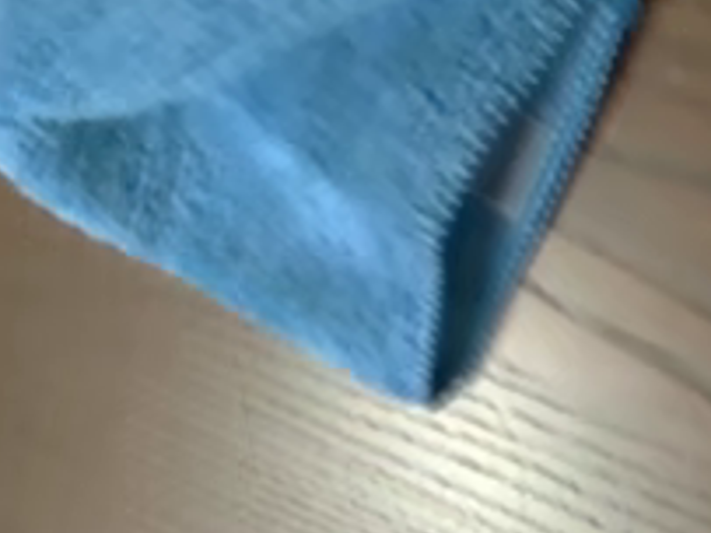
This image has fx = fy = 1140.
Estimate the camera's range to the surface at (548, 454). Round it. 0.24 m or so.
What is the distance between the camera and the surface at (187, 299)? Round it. 0.28 m from the camera.
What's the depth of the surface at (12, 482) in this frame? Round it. 0.33 m, roughly.
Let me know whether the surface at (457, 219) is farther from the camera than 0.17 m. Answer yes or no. Yes.
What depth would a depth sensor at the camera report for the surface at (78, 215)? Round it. It's about 0.27 m away.
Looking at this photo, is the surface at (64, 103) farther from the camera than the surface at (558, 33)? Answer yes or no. Yes.
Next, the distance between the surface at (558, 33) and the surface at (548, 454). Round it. Straight line: 0.09 m.
